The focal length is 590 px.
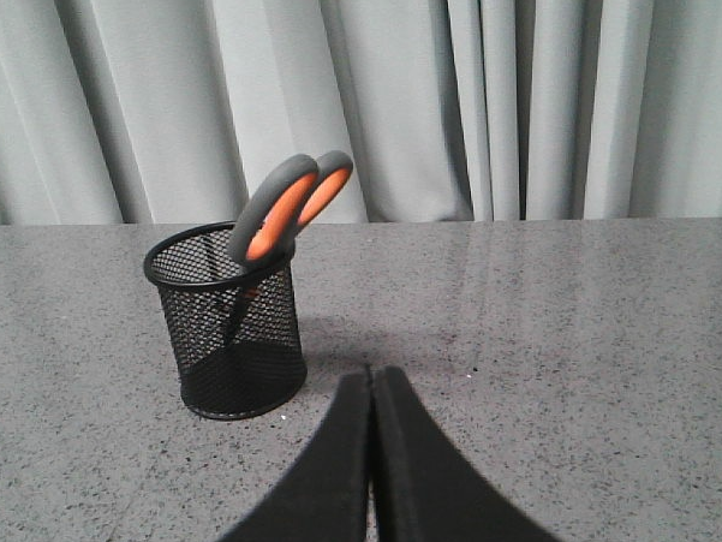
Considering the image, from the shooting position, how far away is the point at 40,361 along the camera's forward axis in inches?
17.19

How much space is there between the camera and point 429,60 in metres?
0.58

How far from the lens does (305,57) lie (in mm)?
571

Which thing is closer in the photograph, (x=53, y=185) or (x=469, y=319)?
(x=469, y=319)

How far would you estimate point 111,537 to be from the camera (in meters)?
0.29

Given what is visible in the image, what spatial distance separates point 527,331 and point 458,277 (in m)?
0.10

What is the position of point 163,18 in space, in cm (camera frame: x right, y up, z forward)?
(-19.5, 25.0, 58.6)

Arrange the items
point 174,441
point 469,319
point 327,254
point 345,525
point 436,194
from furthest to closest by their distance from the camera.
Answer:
point 436,194
point 327,254
point 469,319
point 174,441
point 345,525

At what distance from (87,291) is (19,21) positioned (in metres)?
0.29

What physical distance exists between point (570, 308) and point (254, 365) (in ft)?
0.78

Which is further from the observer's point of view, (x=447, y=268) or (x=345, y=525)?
(x=447, y=268)

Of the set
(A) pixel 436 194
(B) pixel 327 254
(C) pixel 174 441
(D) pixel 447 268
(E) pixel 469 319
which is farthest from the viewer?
(A) pixel 436 194

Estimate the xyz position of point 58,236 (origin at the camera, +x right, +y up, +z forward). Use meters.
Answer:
(-0.330, 0.038, 0.655)

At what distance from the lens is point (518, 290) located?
472 millimetres

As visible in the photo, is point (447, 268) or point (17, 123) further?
point (17, 123)

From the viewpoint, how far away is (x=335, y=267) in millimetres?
535

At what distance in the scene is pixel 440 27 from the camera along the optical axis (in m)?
0.56

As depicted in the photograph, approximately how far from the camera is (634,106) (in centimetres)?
55.2

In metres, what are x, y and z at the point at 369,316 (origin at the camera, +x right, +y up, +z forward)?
(0.007, -0.035, 0.455)

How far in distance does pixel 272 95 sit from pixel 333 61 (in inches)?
2.77

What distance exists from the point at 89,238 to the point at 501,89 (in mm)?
456

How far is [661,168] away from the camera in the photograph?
59.3 centimetres

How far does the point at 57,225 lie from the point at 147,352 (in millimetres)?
333
